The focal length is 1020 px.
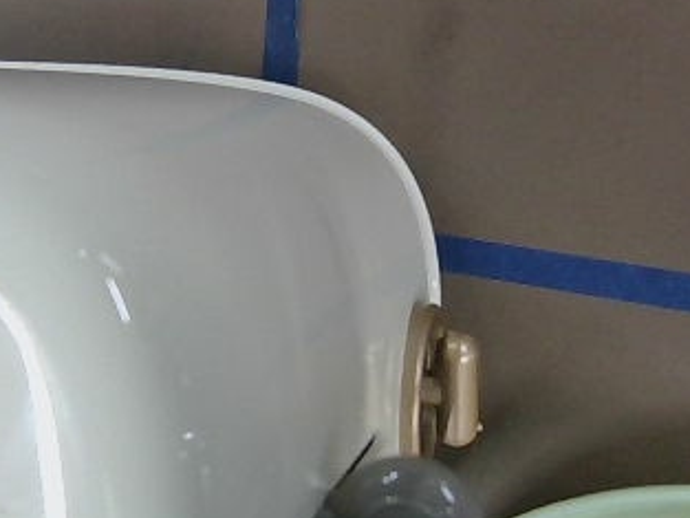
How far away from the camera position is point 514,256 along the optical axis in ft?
0.890

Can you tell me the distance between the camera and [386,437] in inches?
8.18

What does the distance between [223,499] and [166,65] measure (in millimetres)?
177

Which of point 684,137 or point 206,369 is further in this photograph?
point 684,137

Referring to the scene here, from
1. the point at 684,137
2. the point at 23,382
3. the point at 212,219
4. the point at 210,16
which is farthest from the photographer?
the point at 210,16

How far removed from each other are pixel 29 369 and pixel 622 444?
194mm

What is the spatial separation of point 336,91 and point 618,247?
3.32 inches

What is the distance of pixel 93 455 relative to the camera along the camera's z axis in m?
0.122

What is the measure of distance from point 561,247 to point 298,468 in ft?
0.443

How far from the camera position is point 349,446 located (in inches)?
7.04

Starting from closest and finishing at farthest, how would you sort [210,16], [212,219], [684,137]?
[212,219] → [684,137] → [210,16]

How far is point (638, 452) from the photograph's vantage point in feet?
0.905

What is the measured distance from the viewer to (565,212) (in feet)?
0.871

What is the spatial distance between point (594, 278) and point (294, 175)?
0.111 meters

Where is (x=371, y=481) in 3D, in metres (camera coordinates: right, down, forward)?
(0.004, 0.035, 0.164)

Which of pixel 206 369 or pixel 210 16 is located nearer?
pixel 206 369

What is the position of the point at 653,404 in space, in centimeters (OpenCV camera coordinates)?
(8.1, 3.8, 27.2)

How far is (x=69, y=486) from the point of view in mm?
122

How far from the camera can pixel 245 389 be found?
141 millimetres

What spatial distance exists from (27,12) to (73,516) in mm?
204

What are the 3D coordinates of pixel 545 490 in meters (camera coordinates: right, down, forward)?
(0.055, 0.064, 0.285)

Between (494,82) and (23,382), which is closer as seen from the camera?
(23,382)

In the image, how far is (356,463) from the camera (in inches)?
7.24
